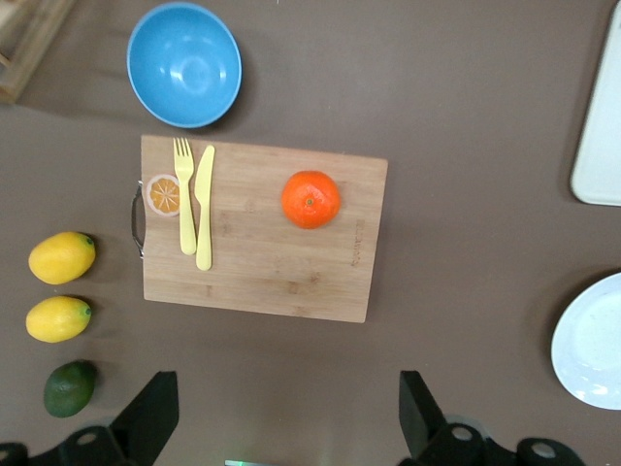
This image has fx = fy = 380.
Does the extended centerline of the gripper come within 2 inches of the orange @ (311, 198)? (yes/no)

No

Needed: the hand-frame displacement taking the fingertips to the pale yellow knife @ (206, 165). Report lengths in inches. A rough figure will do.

Should be 5 inches left, 5 inches up and 14 inches forward.

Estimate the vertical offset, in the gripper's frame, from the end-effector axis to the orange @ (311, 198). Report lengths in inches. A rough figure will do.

In gripper coordinates, the vertical correction needed to align with the orange @ (311, 198) is 3 inches up.

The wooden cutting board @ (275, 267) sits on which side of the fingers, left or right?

The wooden cutting board? left.

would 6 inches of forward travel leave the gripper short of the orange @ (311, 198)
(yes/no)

Yes

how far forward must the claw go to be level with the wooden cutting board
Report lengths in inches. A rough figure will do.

15 inches forward.

